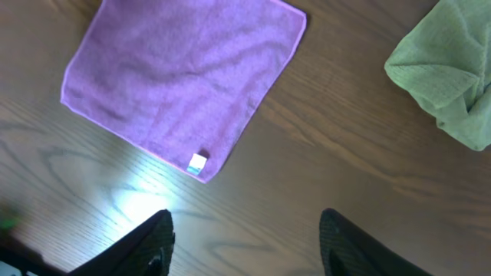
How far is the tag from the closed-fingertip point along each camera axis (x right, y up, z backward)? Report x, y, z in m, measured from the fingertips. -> -0.070, -0.002, -0.296
